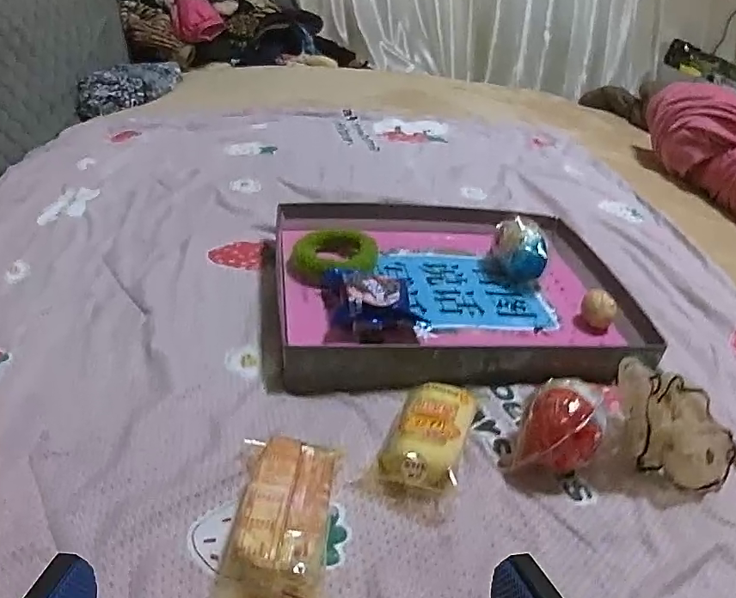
Can you tell how far the yellow snack packet near [426, 434] is from the camera in centimeters? A rough figure will do. Don't use digits.
twenty-eight centimetres
Kindly provide the distance between the orange biscuit packet near [279, 526] and the beige scrunchie near [674, 430]. (in centimeters) A rough figure will do. Don't use digits.
twenty-three centimetres
What's the z-distance of the tray near [466, 372] from the camera in centimeters? A rough figure will do. Don't use digits.
thirty-six centimetres
i need the depth for the orange biscuit packet near [279, 526]
(in centimeters) A rough figure will do. Don't use digits.
twenty-two centimetres
i need the depth for the beige scrunchie near [674, 430]
(in centimeters) A rough figure will do. Don't use digits.
twenty-seven centimetres
what is distance of the small tan ball near [598, 306] to the camera
(in centimeters) A rough figure will do. Don't use digits.
forty-two centimetres
Quick one: the blue ball near [520, 251] or the blue wrapper near [374, 302], which is farther out from the camera?
the blue ball
closest to cam between the spot at pixel [236, 581] and the spot at pixel [381, 73]?
the spot at pixel [236, 581]
